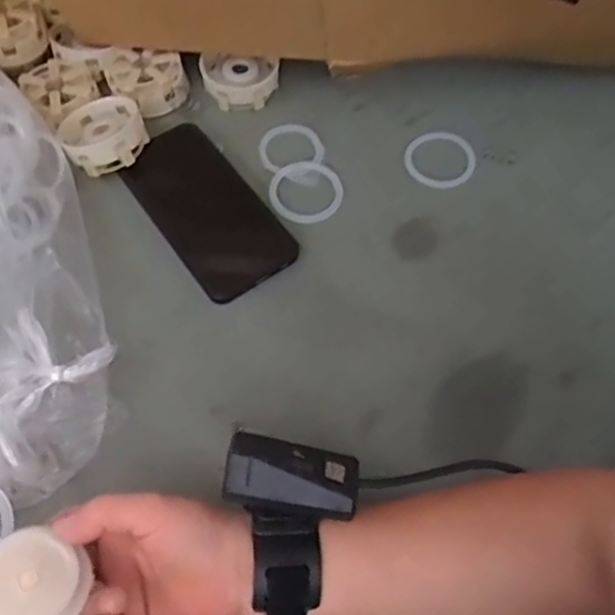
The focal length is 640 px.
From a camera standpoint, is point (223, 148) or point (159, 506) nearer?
point (159, 506)

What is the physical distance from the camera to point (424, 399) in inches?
16.57

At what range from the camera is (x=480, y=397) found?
0.42m

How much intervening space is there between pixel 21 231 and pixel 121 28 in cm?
20.3

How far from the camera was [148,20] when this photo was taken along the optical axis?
0.55 meters

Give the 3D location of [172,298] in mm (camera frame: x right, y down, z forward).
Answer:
(-97, -6, 460)

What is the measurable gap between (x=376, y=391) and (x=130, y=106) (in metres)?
0.30

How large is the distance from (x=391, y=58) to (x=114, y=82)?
234mm

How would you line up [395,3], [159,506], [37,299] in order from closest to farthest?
[159,506] < [37,299] < [395,3]

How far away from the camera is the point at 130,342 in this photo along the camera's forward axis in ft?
1.44

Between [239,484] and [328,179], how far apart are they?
27.7 cm

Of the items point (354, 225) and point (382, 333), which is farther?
point (354, 225)

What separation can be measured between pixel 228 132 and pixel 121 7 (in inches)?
5.35

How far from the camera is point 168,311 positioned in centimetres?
45.4

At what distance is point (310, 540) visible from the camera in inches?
13.47

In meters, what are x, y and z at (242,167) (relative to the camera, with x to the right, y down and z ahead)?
(-0.054, -0.115, 0.530)

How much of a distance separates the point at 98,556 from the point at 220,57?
0.42 meters

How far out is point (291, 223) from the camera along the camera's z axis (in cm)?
50.4

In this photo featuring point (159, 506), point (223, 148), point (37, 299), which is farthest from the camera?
point (223, 148)

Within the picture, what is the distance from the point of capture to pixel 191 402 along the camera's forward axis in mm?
433

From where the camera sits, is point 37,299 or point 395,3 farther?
point 395,3

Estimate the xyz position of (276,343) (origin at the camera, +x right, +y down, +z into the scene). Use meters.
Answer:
(-0.021, 0.025, 0.450)

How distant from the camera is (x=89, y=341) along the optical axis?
0.43 meters
